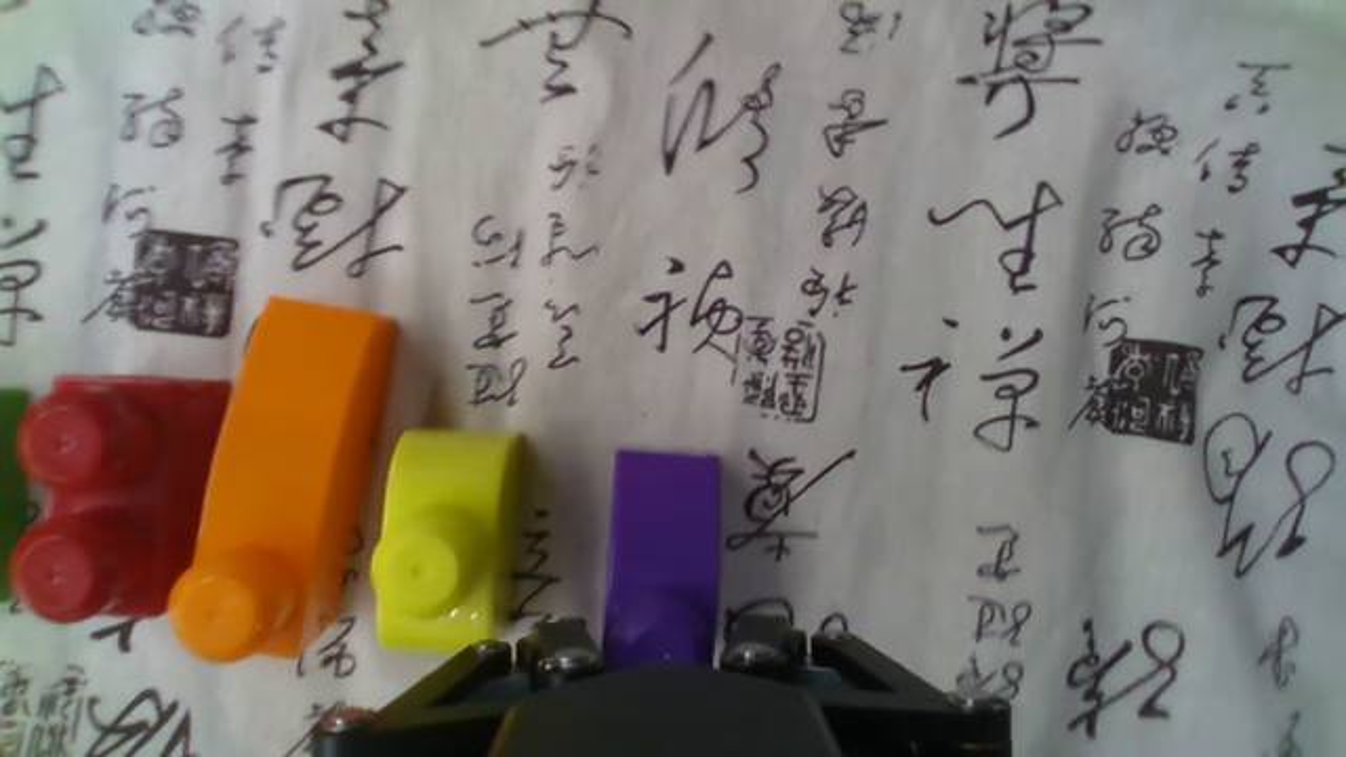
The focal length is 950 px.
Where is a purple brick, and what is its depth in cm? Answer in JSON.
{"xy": [661, 608], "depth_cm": 24.3}
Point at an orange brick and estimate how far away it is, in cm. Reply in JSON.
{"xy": [255, 602], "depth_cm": 23.2}
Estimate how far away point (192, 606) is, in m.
0.230
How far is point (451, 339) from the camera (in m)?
0.289
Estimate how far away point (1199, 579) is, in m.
0.300
